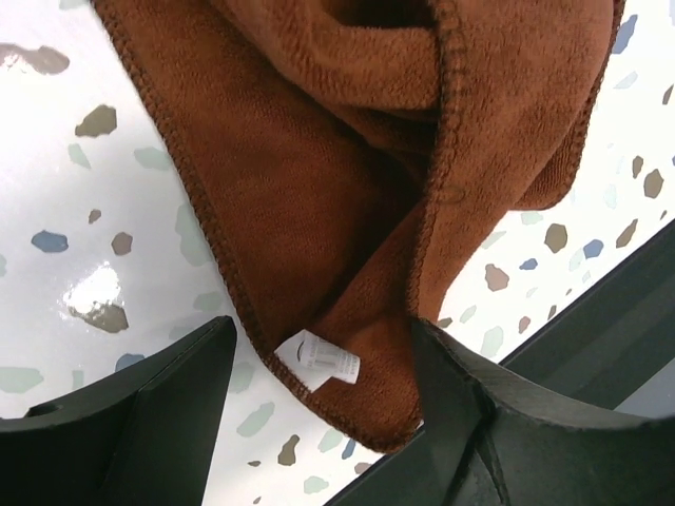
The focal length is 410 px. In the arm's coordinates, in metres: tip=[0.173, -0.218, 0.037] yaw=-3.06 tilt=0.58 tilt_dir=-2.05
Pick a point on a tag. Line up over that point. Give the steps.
Tag: at (320, 361)
Going straight down, the gripper lands at: (305, 297)
Error right in the image ≈ 0.002 m
Error up in the image ≈ -0.022 m
Image right, in the arm's axes = (cos(yaw), sin(yaw)) = (cos(-3.06), sin(-3.06)) = (-0.997, -0.082)
Image up, in the arm's axes = (-sin(yaw), cos(yaw)) = (0.082, -0.997)
Move = error right · image right + error up · image up = 0.002 · (-0.997, -0.082) + (-0.022) · (0.082, -0.997) = (-0.004, 0.022) m
Goal = tip + move = (0.173, -0.218) + (-0.004, 0.022) = (0.169, -0.196) m
Distance to move = √((-0.004)² + 0.022²) = 0.022 m
Already lined up (within 0.02 m)? 0.022 ≥ 0.02, so no
